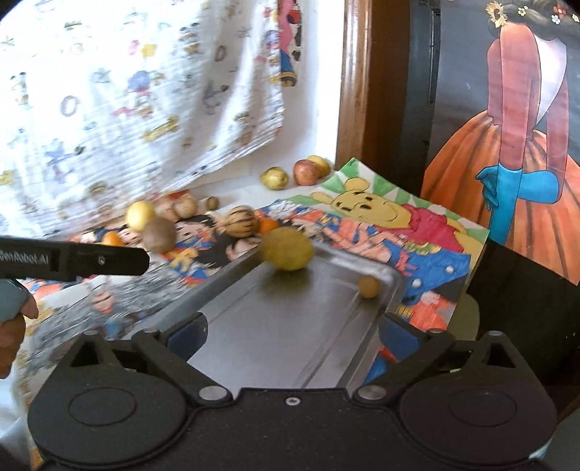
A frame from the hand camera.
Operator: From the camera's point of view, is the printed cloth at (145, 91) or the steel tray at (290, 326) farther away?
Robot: the printed cloth
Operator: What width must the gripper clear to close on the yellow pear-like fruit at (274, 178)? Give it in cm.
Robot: roughly 5.3 centimeters
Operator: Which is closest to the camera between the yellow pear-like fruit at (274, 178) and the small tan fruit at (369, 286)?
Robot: the small tan fruit
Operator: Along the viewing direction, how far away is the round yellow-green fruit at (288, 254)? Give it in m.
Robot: roughly 0.317 meters
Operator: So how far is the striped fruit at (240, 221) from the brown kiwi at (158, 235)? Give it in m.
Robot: roughly 0.118 meters
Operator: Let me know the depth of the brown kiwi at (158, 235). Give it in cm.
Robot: roughly 34.2 centimeters
